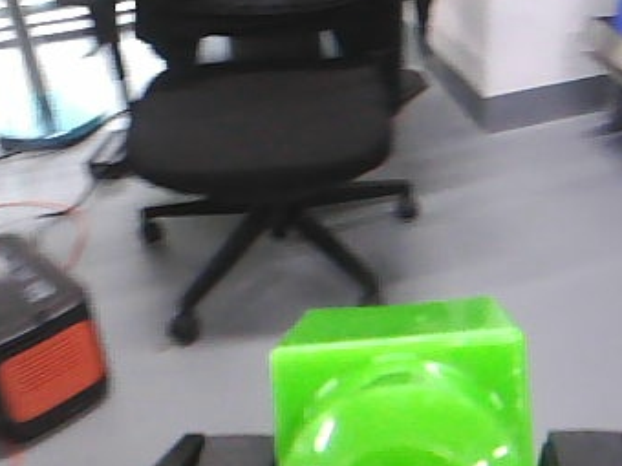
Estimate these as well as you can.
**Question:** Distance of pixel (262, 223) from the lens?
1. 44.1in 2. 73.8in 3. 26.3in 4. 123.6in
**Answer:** 2. 73.8in

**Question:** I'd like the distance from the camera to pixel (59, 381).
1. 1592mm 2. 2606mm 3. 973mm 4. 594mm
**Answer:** 1. 1592mm

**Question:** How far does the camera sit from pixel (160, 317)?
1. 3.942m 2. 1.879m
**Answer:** 2. 1.879m

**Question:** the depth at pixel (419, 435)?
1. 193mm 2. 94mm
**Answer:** 2. 94mm

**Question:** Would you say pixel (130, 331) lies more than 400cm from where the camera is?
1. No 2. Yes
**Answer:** 1. No

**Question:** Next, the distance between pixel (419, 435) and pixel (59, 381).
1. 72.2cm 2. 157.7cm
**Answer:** 2. 157.7cm

